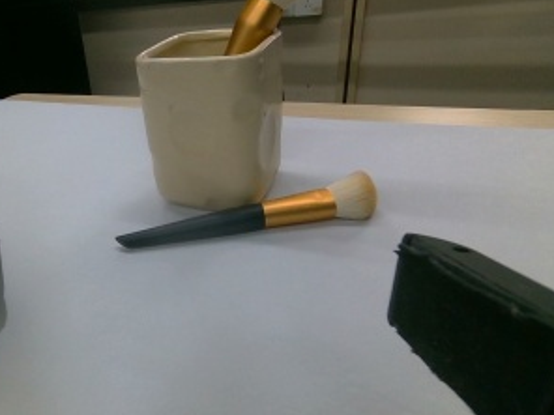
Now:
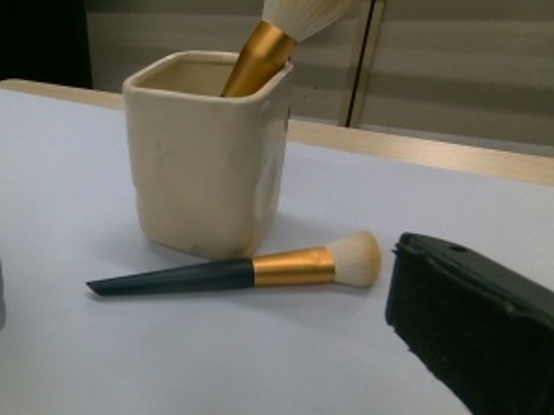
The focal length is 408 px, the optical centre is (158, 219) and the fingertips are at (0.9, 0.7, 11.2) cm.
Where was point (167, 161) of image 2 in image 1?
[179, 121]
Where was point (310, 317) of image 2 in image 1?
[317, 246]
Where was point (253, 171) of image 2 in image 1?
[255, 119]
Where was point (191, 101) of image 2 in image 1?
[196, 63]
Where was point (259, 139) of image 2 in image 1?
[257, 90]
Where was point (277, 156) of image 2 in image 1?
[275, 110]
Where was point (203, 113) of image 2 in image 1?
[207, 71]
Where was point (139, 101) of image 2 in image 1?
[151, 70]
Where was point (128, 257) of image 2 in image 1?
[149, 217]
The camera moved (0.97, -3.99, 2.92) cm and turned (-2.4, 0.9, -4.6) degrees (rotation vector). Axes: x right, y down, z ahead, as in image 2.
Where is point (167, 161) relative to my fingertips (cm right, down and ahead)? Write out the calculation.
Same point in image 1: (179, 121)
Lens distortion: small
Corrected for the turn = (179, 121) rotated by (2.4, -0.9, 4.6) degrees = (181, 105)
Shift in y = 105 − 161 = -56 px
Pixels from centre = 105 − 219 = -114 px
Depth = (focal length × move down − pixels from centre × move ahead) ÷ shift = (408 × (-3.99) − (-114) × 2.92) ÷ (-56) = (-1627.92 − (-332.88)) ÷ (-56) = -1295.04 ÷ (-56) = 23.1 cm
Right of the camera = (x − centre x) × depth ÷ focal length = (167 − 158) × 23.1 ÷ 408 = 0.5 cm
Down from the camera = (y − centre y) × depth ÷ focal length = (161 − 219) × 23.1 ÷ 408 = -3.3 cm
From the fingertips = (right, down, depth) − fingertips = (0.5, -3.3, 23.1) − (0.9, 0.7, 11.2) = (-0.4, -4.0, 11.9) cm
Between the fingers? no
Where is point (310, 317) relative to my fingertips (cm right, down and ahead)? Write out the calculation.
Same point in image 1: (317, 246)
Lens distortion: small
Corrected for the turn = (317, 246) rotated by (2.4, -0.9, 4.6) degrees = (307, 241)
Shift in y = 241 − 317 = -76 px
Pixels from centre = 241 − 219 = 22 px
Depth = (focal length × move down − pixels from centre × move ahead) ÷ shift = (408 × (-3.99) − 22 × 2.92) ÷ (-76) = (-1627.92 − 64.24) ÷ (-76) = -1692.16 ÷ (-76) = 22.3 cm
Right of the camera = (x − centre x) × depth ÷ focal length = (310 − 158) × 22.3 ÷ 408 = 8.3 cm
Down from the camera = (y − centre y) × depth ÷ focal length = (317 − 219) × 22.3 ÷ 408 = 5.4 cm
From the fingertips = (right, down, depth) − fingertips = (8.3, 5.4, 22.3) − (0.9, 0.7, 11.2) = (7.4, 4.7, 11.1) cm
Between the fingers? no
